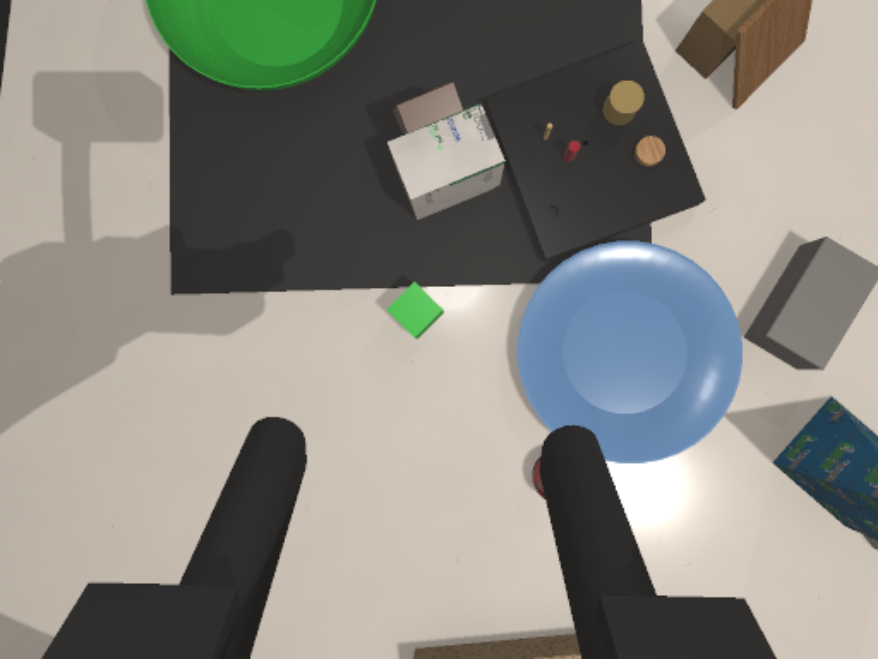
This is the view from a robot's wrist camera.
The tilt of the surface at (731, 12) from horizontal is 0°.
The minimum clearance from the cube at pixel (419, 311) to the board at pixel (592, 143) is 9.3 centimetres.
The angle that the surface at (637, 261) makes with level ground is 20°.
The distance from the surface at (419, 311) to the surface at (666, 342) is 20.6 centimetres.
